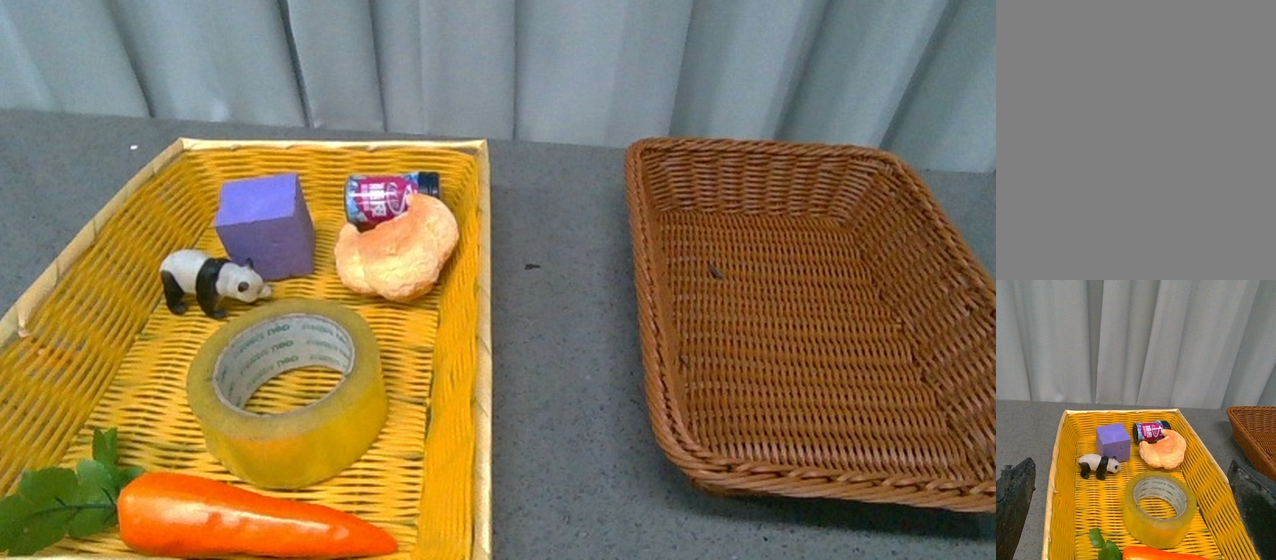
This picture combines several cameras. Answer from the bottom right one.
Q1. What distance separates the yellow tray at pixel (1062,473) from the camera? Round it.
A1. Around 40 centimetres.

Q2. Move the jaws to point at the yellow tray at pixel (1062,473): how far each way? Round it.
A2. Left: 9 centimetres and down: 21 centimetres.

